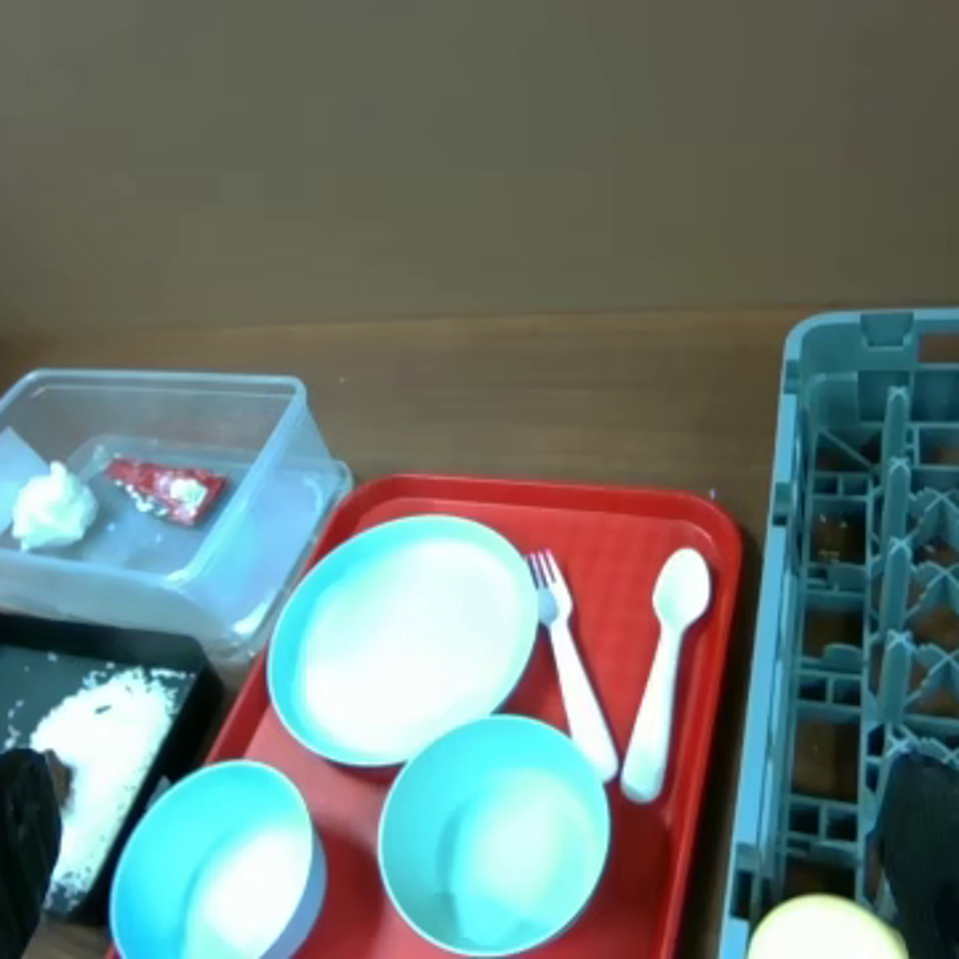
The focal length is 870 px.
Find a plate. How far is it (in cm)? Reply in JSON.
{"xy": [403, 640], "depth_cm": 57.6}
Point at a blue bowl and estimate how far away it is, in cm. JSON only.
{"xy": [225, 869], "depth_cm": 50.2}
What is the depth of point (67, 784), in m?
0.57
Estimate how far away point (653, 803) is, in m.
0.46
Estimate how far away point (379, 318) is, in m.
0.83
